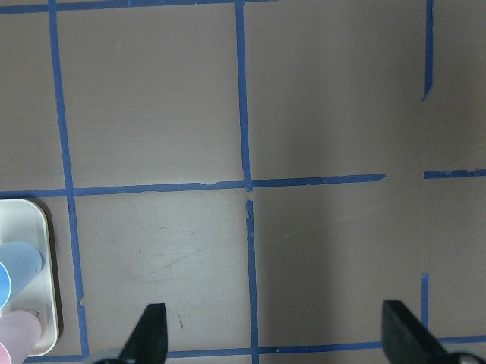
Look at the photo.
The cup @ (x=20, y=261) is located 15.6 in from the end effector's fingertips.
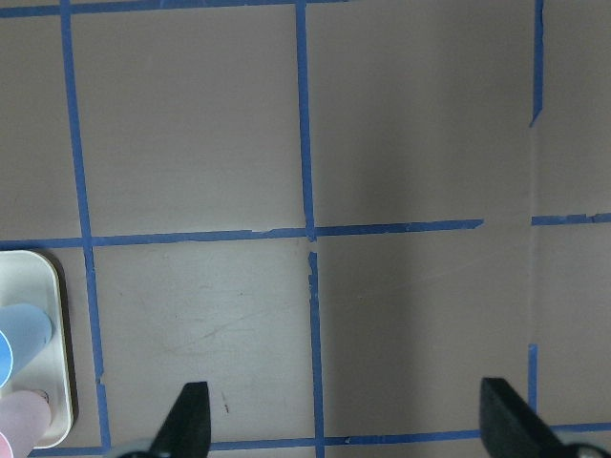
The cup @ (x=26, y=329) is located 15.7 in from the end effector's fingertips.
